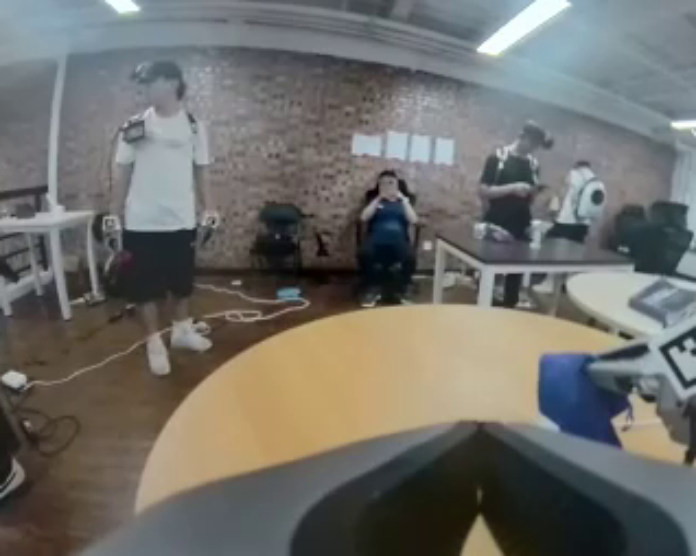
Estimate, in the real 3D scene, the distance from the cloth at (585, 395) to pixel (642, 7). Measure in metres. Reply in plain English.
It's about 3.04 m.
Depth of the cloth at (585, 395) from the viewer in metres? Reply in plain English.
Looks like 0.31 m.
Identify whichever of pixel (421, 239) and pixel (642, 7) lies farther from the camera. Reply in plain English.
Pixel (421, 239) is the farther one.
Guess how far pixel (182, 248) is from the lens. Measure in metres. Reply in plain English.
Roughly 1.94 m.
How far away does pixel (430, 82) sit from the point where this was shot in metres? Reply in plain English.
Estimated at 3.19 m.
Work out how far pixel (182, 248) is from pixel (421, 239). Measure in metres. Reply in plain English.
The distance is about 2.48 m.
